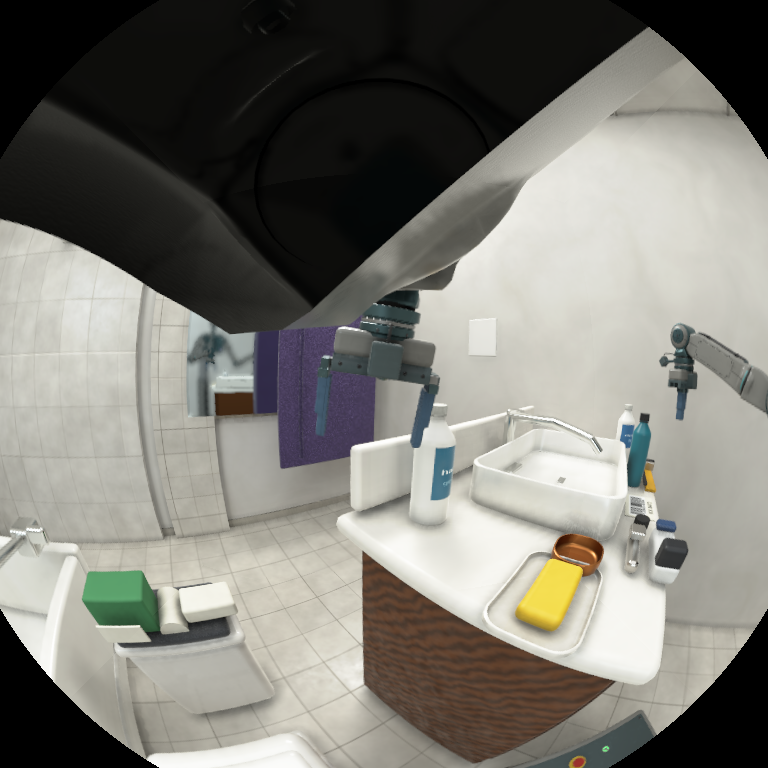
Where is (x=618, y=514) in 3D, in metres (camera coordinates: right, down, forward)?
(0.404, 0.225, 0.296)

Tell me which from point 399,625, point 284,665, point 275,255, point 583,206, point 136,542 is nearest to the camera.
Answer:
point 275,255

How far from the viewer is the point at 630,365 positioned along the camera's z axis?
2.538 ft

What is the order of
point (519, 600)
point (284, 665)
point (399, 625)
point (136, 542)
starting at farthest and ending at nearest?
point (136, 542)
point (284, 665)
point (399, 625)
point (519, 600)

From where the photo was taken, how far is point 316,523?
1727 millimetres

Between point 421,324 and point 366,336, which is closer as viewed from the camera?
point 366,336

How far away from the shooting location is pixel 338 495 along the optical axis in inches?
82.23

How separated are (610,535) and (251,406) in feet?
5.761

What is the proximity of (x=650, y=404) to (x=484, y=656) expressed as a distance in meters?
1.086

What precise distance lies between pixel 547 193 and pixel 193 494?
266.5 cm

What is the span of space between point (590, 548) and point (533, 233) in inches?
53.41

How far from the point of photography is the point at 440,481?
424 mm

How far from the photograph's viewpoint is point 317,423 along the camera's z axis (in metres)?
0.313

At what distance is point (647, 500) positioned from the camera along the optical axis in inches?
14.71

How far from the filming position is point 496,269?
1250 millimetres

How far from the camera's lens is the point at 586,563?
0.249 m

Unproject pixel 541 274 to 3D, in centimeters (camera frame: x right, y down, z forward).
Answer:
(75.9, -52.8, 106.4)

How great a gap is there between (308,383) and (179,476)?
102.5 cm

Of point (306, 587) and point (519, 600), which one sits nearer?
point (519, 600)

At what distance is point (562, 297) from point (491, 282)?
0.402 meters

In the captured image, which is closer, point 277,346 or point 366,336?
point 366,336

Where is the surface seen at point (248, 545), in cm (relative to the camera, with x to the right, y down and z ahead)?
(-86.0, 102.5, 133.6)

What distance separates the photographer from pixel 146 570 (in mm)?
804
